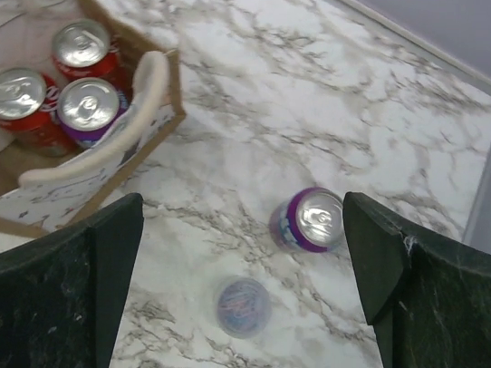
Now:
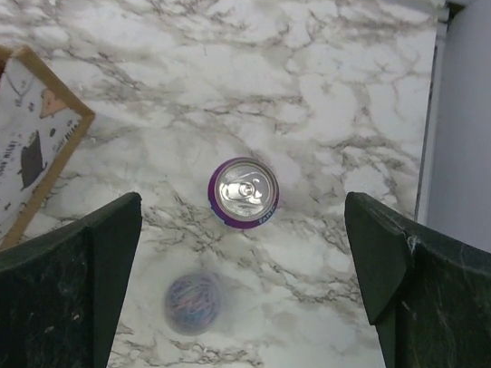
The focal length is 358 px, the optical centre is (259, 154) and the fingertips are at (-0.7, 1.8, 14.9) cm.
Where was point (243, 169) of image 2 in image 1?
[324, 198]
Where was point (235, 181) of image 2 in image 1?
[316, 208]
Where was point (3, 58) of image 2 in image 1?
[141, 49]
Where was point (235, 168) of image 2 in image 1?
[317, 196]
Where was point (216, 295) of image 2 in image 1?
[260, 307]
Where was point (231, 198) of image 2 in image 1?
[309, 222]
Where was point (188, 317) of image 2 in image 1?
[233, 320]
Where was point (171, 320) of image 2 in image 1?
[216, 318]
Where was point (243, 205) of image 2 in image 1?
[318, 231]
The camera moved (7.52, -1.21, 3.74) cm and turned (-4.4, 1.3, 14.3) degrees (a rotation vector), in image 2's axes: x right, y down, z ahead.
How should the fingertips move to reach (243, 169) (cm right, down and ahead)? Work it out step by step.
In image 1: (324, 198)
Lens distortion: small
Corrected for the turn = (324, 198) rotated by (4.4, -1.3, -14.3) degrees = (321, 154)
Parallax in x = 321 - 243 = 78 px
Pixels from centre = 321 - 259 = 62 px
Depth = (focal length * move right - pixels from centre * move ahead) / parallax = (358 * 7.52 - 62 * 3.74) / 78 = (2692.16 - 231.88) / 78 = 2460.28 / 78 = 31.5 cm
Right of the camera: about -1.5 cm
Down from the camera: about 1.2 cm
Offset = (right, down, depth) - fingertips = (-1.5, 1.2, 31.5) - (-0.7, 1.8, 14.9) = (-0.8, -0.6, 16.6) cm
Would closing now pinch that exact spot? no
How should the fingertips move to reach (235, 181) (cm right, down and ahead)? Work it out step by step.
In image 1: (316, 208)
Lens distortion: small
Corrected for the turn = (316, 208) rotated by (4.4, -1.3, -14.3) degrees = (315, 166)
Parallax in x = 315 - 235 = 80 px
Pixels from centre = 315 - 259 = 56 px
Depth = (focal length * move right - pixels from centre * move ahead) / parallax = (358 * 7.52 - 56 * 3.74) / 80 = (2692.16 - 209.44) / 80 = 2482.72 / 80 = 31.0 cm
Right of the camera = (x - centre x) * depth / focal length = (235 - 259) * 31.0 / 358 = -2.1 cm
Down from the camera = (y - centre y) * depth / focal length = (181 - 154) * 31.0 / 358 = 2.3 cm
Offset = (right, down, depth) - fingertips = (-2.1, 2.3, 31.0) - (-0.7, 1.8, 14.9) = (-1.4, 0.5, 16.1) cm
Would closing now pinch that exact spot? no
